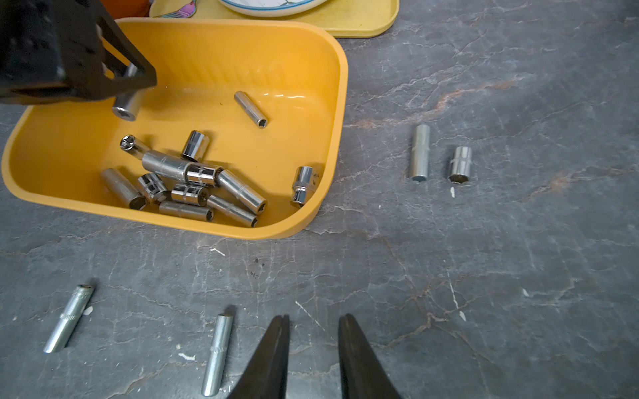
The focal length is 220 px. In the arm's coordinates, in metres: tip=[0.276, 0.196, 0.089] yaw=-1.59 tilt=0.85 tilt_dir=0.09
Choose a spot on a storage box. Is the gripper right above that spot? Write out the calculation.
Storage box: at (340, 103)
Where the gripper would land: (326, 312)
Error right in the image ≈ 0.016 m
Error up in the image ≈ 0.123 m
Image right, in the arm's axes = (cos(yaw), sin(yaw)) = (cos(-1.59), sin(-1.59)) = (-0.019, -1.000)
Image up, in the arm's axes = (-sin(yaw), cos(yaw)) = (1.000, -0.019)
Move = error right · image right + error up · image up = 0.016 · (-0.019, -1.000) + 0.123 · (1.000, -0.019) = (0.123, -0.018) m
Goal = tip + move = (0.276, 0.196) + (0.123, -0.018) = (0.399, 0.178) m
Length of the move = √(0.123² + (-0.018)²) = 0.124 m
Lined up (within 0.02 m)? 0.124 ≥ 0.02, so no
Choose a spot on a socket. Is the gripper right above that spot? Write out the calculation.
Socket: at (126, 103)
Where the gripper would land: (326, 312)
Error right in the image ≈ -0.151 m
Error up in the image ≈ 0.140 m
Image right, in the arm's axes = (cos(yaw), sin(yaw)) = (cos(-1.59), sin(-1.59)) = (-0.019, -1.000)
Image up, in the arm's axes = (-sin(yaw), cos(yaw)) = (1.000, -0.019)
Move = error right · image right + error up · image up = -0.151 · (-0.019, -1.000) + 0.140 · (1.000, -0.019) = (0.143, 0.148) m
Goal = tip + move = (0.276, 0.196) + (0.143, 0.148) = (0.419, 0.344) m
Length of the move = √(0.143² + 0.148²) = 0.206 m
Lined up (within 0.02 m)? 0.206 ≥ 0.02, so no
